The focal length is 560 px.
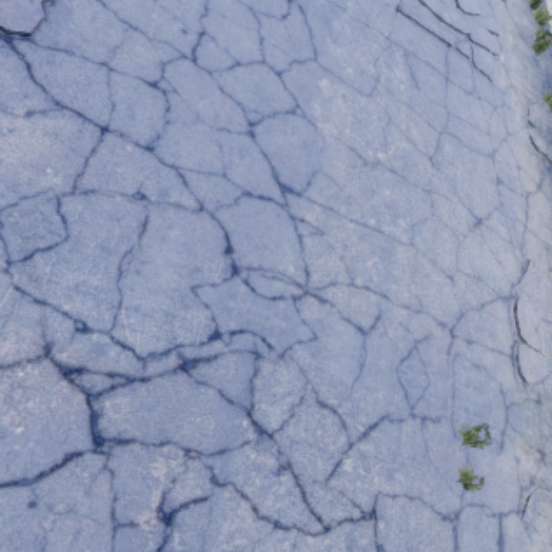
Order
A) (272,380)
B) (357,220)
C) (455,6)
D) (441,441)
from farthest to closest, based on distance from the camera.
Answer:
(455,6) > (357,220) > (441,441) > (272,380)

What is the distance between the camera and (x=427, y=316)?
516 cm

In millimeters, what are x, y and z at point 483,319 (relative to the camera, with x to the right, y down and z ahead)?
(2164, 453, 5563)

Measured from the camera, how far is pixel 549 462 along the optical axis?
17.6ft

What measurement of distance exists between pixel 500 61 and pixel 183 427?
23.4 ft

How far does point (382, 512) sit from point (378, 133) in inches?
141

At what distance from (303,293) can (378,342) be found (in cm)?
81

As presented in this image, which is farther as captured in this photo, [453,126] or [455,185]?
[453,126]

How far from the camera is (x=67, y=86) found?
13.5 ft

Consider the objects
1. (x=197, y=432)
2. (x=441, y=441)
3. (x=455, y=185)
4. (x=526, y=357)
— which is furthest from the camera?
(x=455, y=185)

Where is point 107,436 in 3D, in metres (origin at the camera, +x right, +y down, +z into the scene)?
(-0.90, 0.88, 3.52)

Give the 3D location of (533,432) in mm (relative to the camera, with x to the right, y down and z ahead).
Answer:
(2592, 1571, 5377)

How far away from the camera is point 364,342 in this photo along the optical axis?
4677 millimetres

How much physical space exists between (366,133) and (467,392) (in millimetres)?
2757

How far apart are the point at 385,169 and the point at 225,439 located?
3.08m

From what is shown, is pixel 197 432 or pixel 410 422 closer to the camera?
pixel 197 432

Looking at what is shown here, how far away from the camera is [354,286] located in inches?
190

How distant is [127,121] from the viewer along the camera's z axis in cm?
425

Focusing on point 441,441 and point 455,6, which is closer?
point 441,441

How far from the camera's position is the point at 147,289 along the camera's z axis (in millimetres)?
3914

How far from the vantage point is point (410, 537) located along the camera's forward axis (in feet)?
14.1

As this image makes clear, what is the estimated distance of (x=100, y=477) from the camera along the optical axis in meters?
3.44

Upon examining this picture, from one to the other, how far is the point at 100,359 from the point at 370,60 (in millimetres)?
4339
